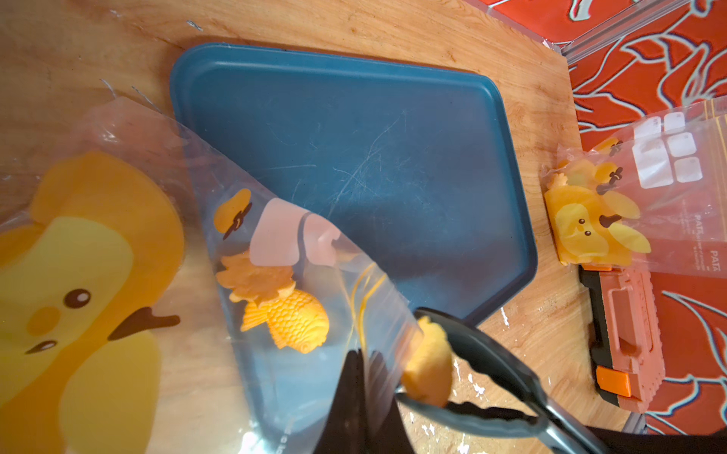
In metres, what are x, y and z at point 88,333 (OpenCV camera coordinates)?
(-0.144, 0.055, 0.131)

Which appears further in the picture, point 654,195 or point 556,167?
point 556,167

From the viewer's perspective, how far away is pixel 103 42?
149 mm

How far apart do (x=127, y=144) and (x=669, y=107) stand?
32.50 inches

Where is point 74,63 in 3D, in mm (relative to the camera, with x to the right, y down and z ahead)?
(-163, -81, 141)

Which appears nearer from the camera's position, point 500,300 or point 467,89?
point 500,300

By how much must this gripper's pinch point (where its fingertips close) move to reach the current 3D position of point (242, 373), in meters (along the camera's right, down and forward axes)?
(-0.082, 0.044, 0.072)

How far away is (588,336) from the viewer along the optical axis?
45.4cm

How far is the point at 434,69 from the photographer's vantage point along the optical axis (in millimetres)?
290

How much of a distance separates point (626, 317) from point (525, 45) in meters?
0.475

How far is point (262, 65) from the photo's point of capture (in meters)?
0.192

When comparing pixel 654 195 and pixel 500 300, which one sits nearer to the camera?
pixel 500 300

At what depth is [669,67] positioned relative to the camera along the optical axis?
49.2 cm

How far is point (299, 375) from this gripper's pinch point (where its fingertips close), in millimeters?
112

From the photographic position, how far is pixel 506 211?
1.155ft

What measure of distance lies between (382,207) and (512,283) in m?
0.224

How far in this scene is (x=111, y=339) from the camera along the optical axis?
5.40 inches

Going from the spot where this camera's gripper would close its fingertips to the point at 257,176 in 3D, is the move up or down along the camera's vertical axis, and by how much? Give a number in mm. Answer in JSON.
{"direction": "up", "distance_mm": 79}

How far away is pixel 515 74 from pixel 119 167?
1.697ft

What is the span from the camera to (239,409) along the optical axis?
164 millimetres

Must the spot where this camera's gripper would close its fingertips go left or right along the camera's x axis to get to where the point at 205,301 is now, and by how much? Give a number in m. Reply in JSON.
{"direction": "left", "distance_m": 0.103}

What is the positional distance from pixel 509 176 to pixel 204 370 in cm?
39.8

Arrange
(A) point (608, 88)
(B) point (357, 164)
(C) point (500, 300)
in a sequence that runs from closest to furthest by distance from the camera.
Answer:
1. (B) point (357, 164)
2. (C) point (500, 300)
3. (A) point (608, 88)

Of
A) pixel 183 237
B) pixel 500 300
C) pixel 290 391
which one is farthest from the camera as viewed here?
pixel 500 300

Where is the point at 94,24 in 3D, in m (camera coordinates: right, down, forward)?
(-0.159, -0.106, 0.147)

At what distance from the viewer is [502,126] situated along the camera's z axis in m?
0.365

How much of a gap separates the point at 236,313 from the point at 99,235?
0.081m
